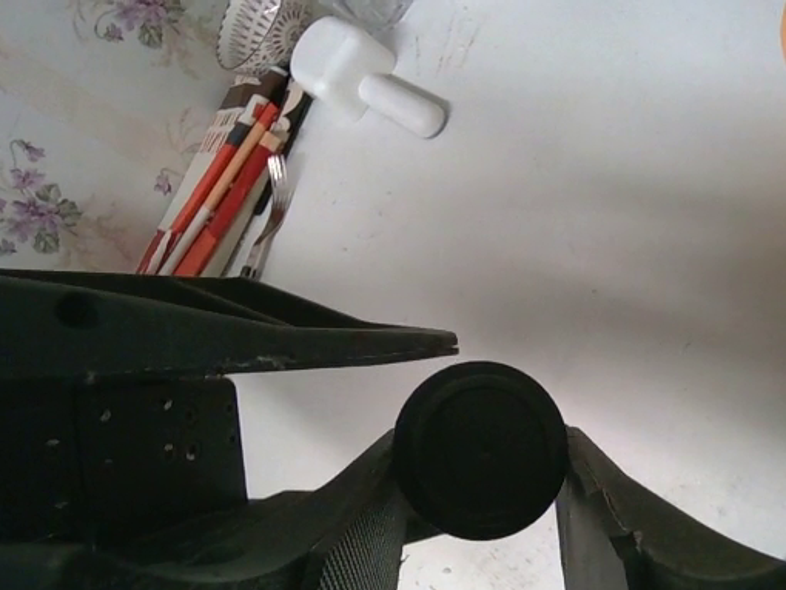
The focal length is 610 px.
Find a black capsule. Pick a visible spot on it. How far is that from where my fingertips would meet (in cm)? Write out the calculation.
Where the fingertips would meet: at (462, 447), depth ~ 14.9 cm
Black capsule: at (481, 450), depth ~ 12.6 cm
Ahead = object depth - fingertip depth = 12.6 - 14.9 = -2.3 cm
Right of the fingertips ~ 0.5 cm
Down from the fingertips ~ -0.2 cm
Total distance = sqrt(ahead**2 + right**2 + down**2) = sqrt((-2.3)**2 + 0.5**2 + (-0.2)**2) = 2.4 cm
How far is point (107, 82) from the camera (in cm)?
58.3
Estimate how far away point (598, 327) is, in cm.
31.2
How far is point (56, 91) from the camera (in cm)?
56.0
